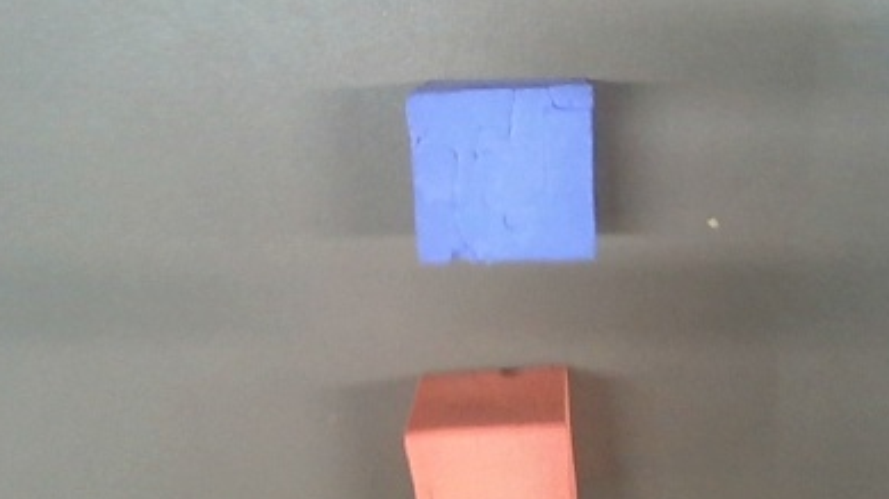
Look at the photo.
Q: Hey, the place where the small matte orange foam cube at x=491, y=452 is: how would the purple-blue cube at x=502, y=151 have to move to get there, in the camera's left/right, up/down and forward/back? In centimetres, please. A rough figure will do.
A: 0 cm left, then 10 cm down, then 3 cm forward
Q: I need to know whether the purple-blue cube at x=502, y=151 is too wide for fingers that open to 9 cm. Is it? Return a boolean.
A: false
